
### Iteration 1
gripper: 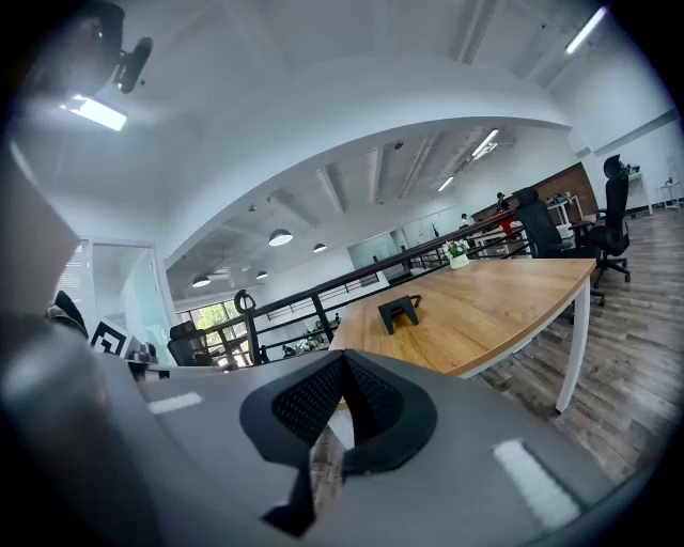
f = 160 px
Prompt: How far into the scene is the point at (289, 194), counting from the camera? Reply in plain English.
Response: The distance between the lens and the point at (289, 194) is 393 centimetres.

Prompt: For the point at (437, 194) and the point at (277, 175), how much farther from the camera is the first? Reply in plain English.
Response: Depth-wise, the point at (437, 194) exceeds the point at (277, 175) by 396 centimetres.

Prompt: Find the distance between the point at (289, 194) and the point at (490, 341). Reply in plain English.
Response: The point at (289, 194) and the point at (490, 341) are 463 centimetres apart.

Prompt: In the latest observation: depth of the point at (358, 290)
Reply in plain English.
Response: In camera coordinates, the point at (358, 290) has a depth of 661 centimetres.


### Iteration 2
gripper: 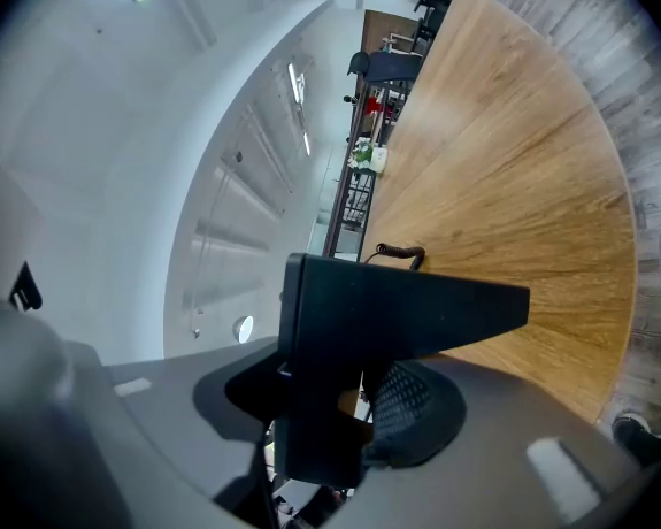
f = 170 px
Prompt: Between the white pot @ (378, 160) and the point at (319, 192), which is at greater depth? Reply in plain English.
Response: Ranking the white pot @ (378, 160) and the point at (319, 192) by depth, the farther comes out as the point at (319, 192).

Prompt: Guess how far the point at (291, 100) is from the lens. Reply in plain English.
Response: The distance between the lens and the point at (291, 100) is 343 centimetres.

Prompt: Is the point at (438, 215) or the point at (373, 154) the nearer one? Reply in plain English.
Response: Of the point at (438, 215) and the point at (373, 154), the camera is closer to the point at (438, 215).

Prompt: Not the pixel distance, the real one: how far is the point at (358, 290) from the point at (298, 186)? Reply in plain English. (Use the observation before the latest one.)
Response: The actual distance between the point at (358, 290) and the point at (298, 186) is close to 447 centimetres.

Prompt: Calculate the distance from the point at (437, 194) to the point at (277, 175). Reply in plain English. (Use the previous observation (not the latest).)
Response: The vector from the point at (437, 194) to the point at (277, 175) has a length of 613 centimetres.

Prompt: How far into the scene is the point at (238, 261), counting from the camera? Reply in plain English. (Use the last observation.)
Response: The point at (238, 261) is at a depth of 439 centimetres.

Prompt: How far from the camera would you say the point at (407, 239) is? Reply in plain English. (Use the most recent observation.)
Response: The camera sees the point at (407, 239) at a depth of 39 centimetres.

